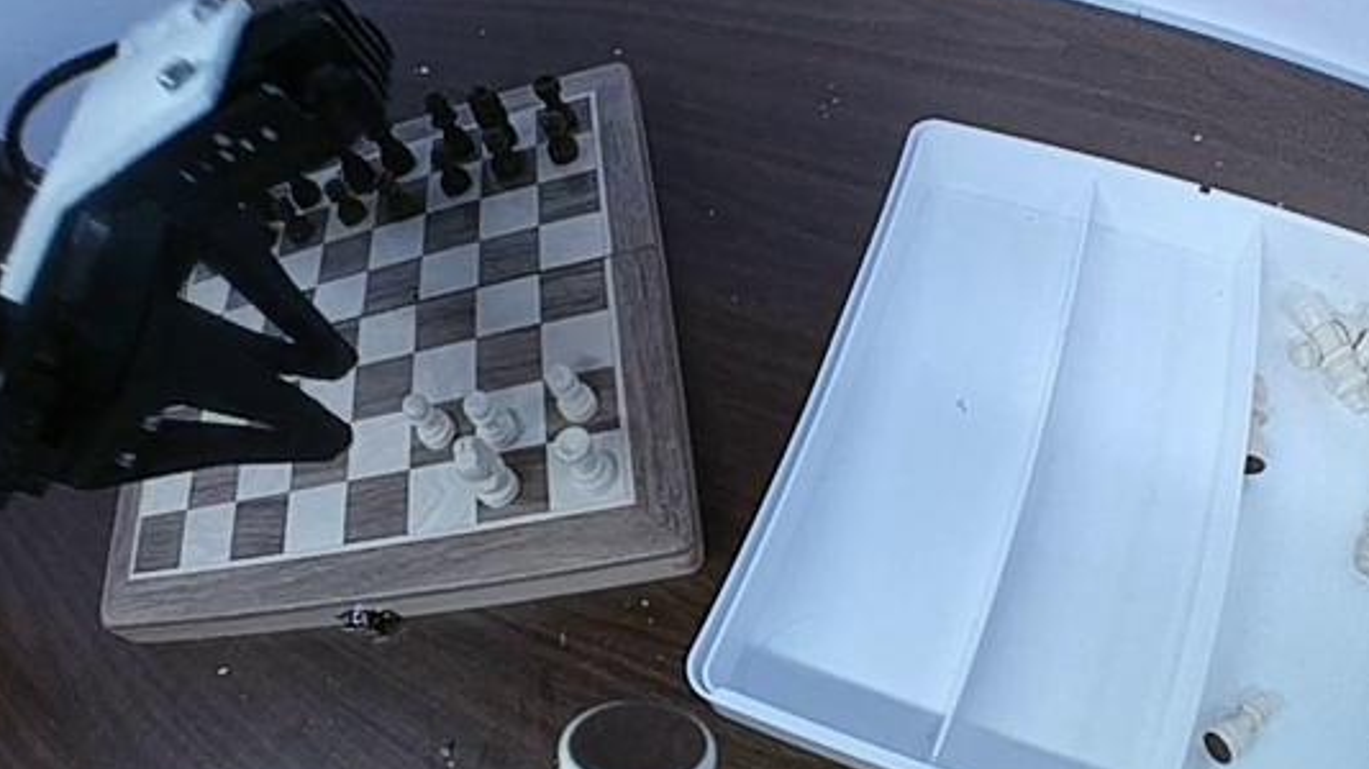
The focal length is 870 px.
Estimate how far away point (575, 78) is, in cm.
46.7
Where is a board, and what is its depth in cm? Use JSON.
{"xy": [531, 272], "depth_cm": 39.7}
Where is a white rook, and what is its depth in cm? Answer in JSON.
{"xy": [490, 478], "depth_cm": 33.0}
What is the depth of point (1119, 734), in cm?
25.2
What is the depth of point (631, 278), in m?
0.380
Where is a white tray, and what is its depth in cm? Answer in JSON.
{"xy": [1013, 572], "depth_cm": 29.5}
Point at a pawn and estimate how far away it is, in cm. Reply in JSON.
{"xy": [496, 424], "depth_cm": 34.5}
